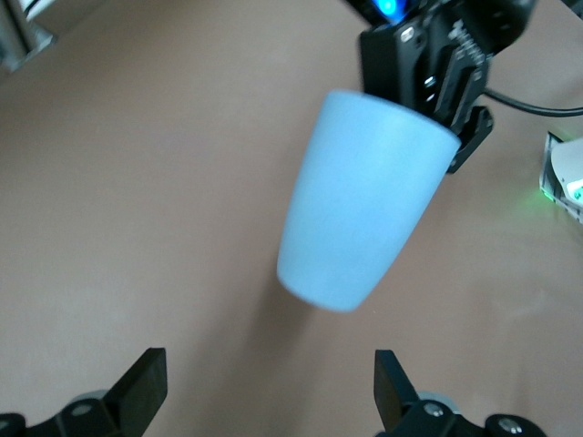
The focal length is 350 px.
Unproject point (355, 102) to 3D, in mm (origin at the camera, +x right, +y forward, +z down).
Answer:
(35, 201, -69)

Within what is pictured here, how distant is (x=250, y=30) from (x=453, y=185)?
0.475 m

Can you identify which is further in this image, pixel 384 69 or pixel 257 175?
pixel 257 175

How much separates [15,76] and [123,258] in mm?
277

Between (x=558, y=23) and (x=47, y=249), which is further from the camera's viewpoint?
(x=558, y=23)

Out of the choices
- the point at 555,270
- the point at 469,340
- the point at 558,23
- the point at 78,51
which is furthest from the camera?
the point at 558,23

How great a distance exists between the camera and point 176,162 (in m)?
0.499

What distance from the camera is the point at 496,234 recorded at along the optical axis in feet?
2.266

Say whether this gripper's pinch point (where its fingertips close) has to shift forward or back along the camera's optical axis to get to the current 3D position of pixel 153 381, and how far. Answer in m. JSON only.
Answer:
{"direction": "back", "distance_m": 0.027}

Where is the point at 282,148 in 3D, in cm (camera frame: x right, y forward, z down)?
(-1.9, 56.9, -11.9)

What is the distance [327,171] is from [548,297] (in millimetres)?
700

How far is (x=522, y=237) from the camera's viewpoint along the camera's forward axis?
0.716 meters

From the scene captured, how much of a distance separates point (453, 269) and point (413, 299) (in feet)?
0.362

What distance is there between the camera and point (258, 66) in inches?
23.58

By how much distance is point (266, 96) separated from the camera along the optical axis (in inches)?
23.10

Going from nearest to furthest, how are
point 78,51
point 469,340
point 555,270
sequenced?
point 78,51
point 469,340
point 555,270

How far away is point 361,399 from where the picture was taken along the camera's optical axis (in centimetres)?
49.2

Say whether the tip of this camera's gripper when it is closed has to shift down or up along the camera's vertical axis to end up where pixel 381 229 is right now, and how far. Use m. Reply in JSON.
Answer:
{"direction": "up", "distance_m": 0.058}

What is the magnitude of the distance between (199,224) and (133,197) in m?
0.093

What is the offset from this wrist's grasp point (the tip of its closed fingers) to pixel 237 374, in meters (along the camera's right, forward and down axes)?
(-0.062, 0.280, 0.130)

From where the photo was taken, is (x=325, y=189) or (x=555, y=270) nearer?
(x=325, y=189)

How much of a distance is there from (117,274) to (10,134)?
0.219m

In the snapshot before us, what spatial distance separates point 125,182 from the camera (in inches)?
18.31

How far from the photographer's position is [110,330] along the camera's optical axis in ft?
1.344

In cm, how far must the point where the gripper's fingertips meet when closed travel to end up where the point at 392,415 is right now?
6.2

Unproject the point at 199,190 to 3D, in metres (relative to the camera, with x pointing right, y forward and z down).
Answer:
(-0.135, 0.498, -0.045)

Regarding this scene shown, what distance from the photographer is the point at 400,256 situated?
0.592 m
